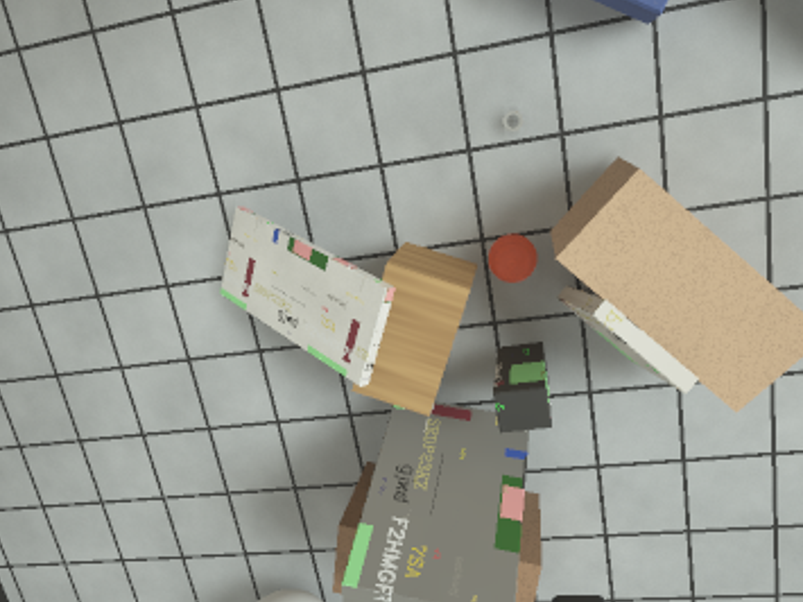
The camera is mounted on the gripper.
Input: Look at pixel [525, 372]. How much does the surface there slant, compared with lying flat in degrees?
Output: About 90°
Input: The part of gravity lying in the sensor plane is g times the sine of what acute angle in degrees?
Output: About 19°
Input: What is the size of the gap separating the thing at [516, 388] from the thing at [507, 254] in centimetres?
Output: About 4.0cm
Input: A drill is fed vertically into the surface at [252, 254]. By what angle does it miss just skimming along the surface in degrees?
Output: About 60°
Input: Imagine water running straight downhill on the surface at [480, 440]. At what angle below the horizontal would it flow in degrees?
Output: About 66°
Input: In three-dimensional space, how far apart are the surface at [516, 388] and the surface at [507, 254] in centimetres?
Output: About 6.9cm
